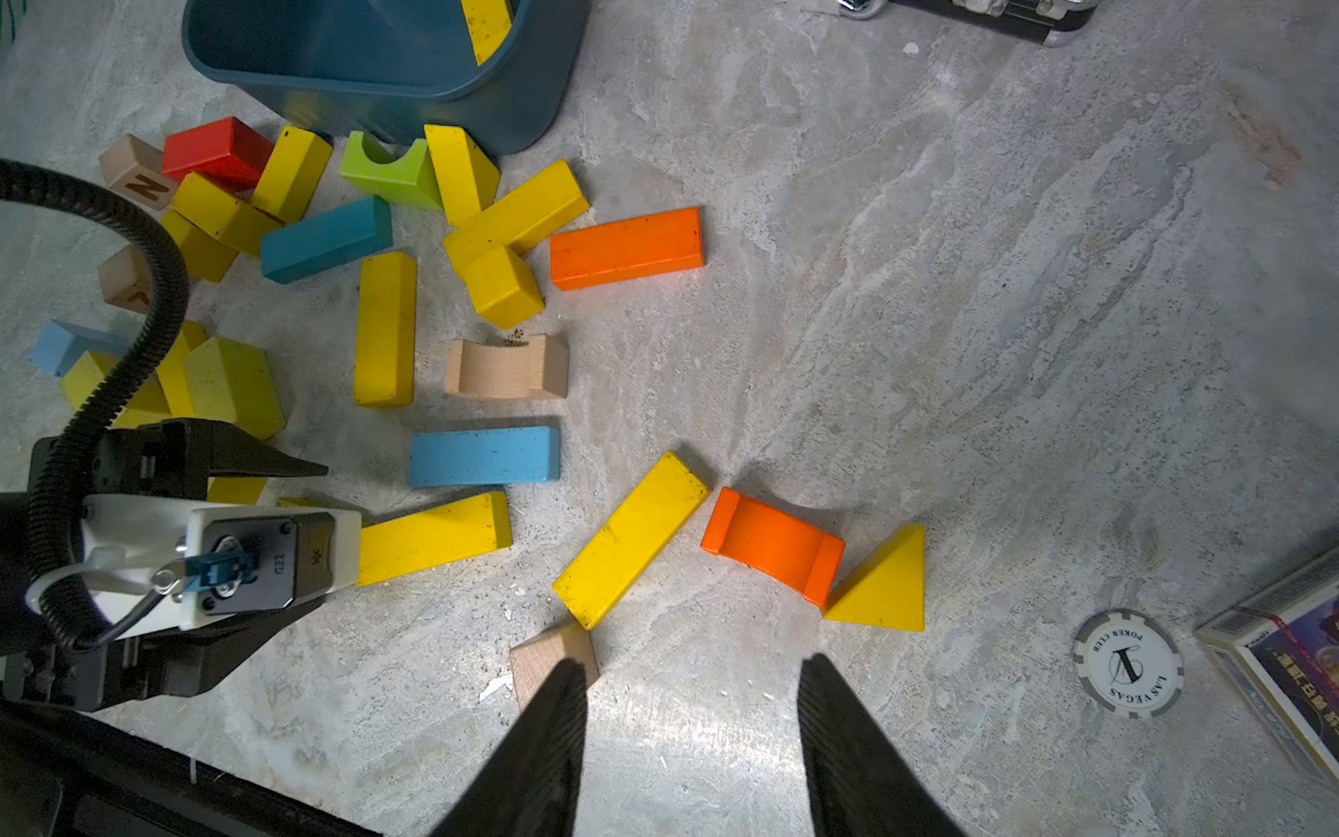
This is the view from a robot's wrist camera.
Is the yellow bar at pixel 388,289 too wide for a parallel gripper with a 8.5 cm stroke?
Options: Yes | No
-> No
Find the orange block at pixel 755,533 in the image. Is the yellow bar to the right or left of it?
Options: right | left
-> left
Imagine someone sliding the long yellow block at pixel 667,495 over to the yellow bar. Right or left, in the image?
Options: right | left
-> left
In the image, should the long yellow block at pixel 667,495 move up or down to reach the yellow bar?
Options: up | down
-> up
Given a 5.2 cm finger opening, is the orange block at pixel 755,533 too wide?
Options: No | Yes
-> No
